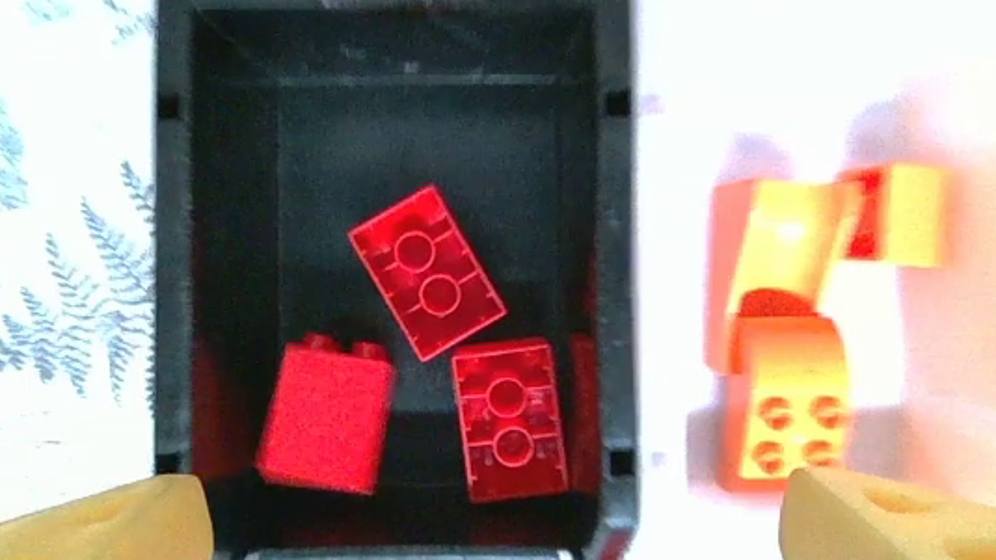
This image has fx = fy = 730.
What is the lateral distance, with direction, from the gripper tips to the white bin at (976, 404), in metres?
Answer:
right 0.147 m
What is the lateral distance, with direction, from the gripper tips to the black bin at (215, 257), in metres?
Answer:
left 0.075 m
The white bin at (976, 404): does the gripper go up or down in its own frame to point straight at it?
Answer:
down
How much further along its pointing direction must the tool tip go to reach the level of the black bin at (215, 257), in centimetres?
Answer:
around 10.5 cm
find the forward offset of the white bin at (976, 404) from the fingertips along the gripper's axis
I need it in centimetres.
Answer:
around 10.4 cm
